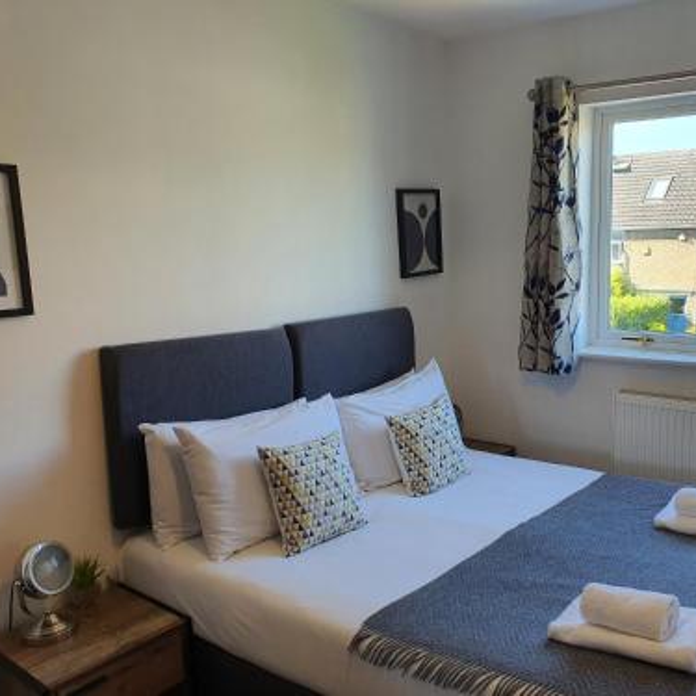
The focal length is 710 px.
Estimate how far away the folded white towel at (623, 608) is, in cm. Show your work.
Endpoints: (579, 603), (677, 620)
Physical span ≈ 23.4 cm
Span in pixels = √((677 − 579)² + (620 − 603)²) = 99 px
Depth = focal length × physical span ÷ span in pixels = 710 × 23.4 ÷ 99 = 167.8 cm
